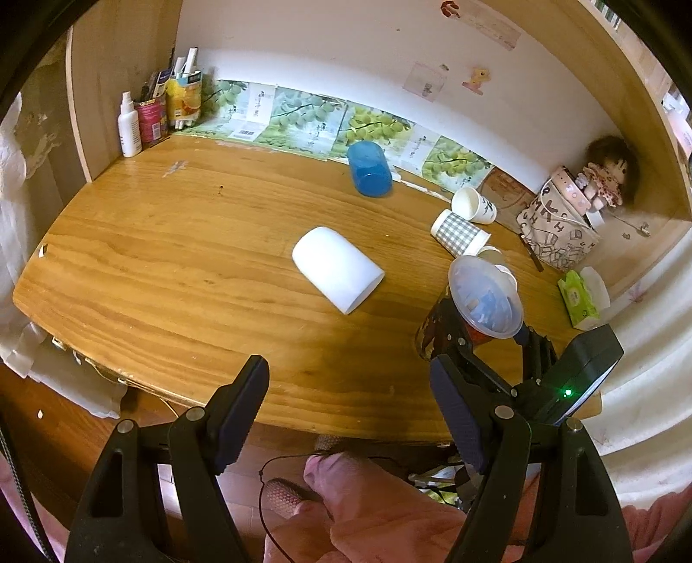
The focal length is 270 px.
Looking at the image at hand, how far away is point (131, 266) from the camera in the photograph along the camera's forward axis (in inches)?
9.59

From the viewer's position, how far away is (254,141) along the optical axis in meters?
0.442

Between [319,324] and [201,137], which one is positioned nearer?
[319,324]

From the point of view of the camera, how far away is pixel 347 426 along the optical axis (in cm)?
23.4

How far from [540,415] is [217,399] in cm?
17.5

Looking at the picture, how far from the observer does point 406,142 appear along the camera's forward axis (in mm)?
515

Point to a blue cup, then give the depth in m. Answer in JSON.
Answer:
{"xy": [370, 169], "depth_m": 0.399}

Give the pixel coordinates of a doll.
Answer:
(604,183)

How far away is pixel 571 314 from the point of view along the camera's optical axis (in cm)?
46.0

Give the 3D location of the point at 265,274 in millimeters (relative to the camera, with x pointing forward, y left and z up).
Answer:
(297, 94, 17)

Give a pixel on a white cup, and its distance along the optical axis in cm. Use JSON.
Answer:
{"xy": [337, 269], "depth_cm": 26.7}

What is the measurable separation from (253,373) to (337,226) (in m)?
0.308

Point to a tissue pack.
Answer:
(581, 298)

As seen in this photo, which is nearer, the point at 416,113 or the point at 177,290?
the point at 177,290

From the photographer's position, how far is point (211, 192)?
341mm

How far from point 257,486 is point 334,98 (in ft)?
3.754

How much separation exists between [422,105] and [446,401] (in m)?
0.557

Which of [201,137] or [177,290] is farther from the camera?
[201,137]

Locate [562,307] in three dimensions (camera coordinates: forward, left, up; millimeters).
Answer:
(481, -516, -44)

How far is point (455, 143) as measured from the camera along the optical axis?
0.492 m

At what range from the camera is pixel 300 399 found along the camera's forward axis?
23.6cm
